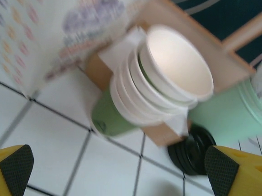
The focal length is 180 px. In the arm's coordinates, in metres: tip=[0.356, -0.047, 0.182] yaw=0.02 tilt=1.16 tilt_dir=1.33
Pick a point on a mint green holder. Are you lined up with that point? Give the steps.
Mint green holder: pixel (230, 115)
Going straight down, the gripper lands at: (45, 188)
Offset right in the image ≈ 0.280 m
Offset up in the image ≈ 0.125 m
Image right, in the arm's axes = (cos(yaw), sin(yaw)) = (cos(0.02), sin(0.02)) = (1.000, 0.020)
Image up, in the arm's axes = (-sin(yaw), cos(yaw)) = (-0.020, 1.000)
Move = offset right · image right + offset up · image up = 0.280 · (1.000, 0.020) + 0.125 · (-0.020, 1.000) = (0.278, 0.131) m
New position = tip + move = (0.356, -0.047) + (0.278, 0.131) = (0.634, 0.084) m
Distance to move = √(0.278² + 0.131²) = 0.307 m
Lined up (within 0.02 m)? 0.307 ≥ 0.02, so no
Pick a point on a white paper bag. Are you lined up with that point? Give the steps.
White paper bag: pixel (41, 20)
Going straight down, the gripper lands at: (45, 188)
Offset right in the image ≈ -0.061 m
Offset up in the image ≈ 0.113 m
Image right, in the arm's axes = (cos(yaw), sin(yaw)) = (cos(0.02), sin(0.02)) = (1.000, 0.020)
Image up, in the arm's axes = (-sin(yaw), cos(yaw)) = (-0.020, 1.000)
Move = offset right · image right + offset up · image up = -0.061 · (1.000, 0.020) + 0.113 · (-0.020, 1.000) = (-0.063, 0.112) m
New position = tip + move = (0.356, -0.047) + (-0.063, 0.112) = (0.293, 0.065) m
Distance to move = √((-0.063)² + 0.112²) = 0.129 m
Lined up (within 0.02 m)? 0.129 ≥ 0.02, so no
